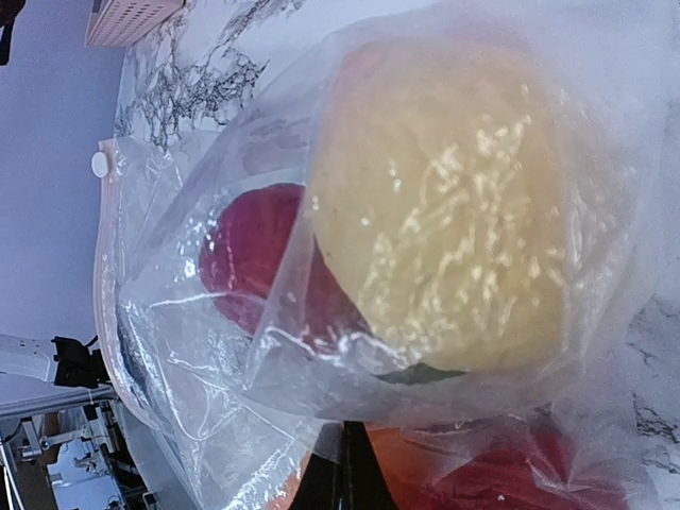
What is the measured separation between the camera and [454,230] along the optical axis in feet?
0.281

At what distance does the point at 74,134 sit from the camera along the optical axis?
57.1 cm

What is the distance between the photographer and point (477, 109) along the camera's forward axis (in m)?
0.088

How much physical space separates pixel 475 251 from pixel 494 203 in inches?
0.51

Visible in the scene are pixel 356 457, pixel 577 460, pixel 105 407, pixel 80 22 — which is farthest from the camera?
pixel 105 407

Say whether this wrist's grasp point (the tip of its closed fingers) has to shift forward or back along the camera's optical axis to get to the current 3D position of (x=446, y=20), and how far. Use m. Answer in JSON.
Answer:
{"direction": "forward", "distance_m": 0.031}

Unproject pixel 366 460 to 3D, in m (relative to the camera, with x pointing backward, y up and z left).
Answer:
(-0.072, -0.046, -0.008)

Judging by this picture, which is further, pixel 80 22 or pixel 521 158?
pixel 80 22

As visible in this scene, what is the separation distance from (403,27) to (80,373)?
67.1 centimetres

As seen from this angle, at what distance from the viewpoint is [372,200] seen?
3.68 inches

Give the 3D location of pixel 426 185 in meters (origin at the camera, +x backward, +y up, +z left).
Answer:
(-0.088, 0.017, -0.024)

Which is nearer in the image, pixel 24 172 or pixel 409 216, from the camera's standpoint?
pixel 409 216

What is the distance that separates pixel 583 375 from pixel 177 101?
1.253 feet

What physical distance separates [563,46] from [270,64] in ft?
0.567

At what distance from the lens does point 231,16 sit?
24.4 centimetres

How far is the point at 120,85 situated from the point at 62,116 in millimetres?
146

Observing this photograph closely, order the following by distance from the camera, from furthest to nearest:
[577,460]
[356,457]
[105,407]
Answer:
1. [105,407]
2. [577,460]
3. [356,457]

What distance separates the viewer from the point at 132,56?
48.3 centimetres

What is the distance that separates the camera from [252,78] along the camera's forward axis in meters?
0.225

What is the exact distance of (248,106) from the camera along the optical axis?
0.225 meters

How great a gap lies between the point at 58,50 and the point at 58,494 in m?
4.082

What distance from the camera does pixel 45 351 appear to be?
46.8cm

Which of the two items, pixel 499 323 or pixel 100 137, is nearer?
pixel 499 323

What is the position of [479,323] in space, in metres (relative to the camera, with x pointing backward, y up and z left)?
(-0.082, -0.017, -0.036)

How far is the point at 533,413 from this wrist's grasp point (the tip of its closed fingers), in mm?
75

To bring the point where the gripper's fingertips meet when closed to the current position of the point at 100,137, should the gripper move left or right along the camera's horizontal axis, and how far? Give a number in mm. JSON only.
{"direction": "left", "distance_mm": 462}

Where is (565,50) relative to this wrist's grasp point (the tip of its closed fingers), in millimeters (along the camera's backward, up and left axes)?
(-1, 121, -79)
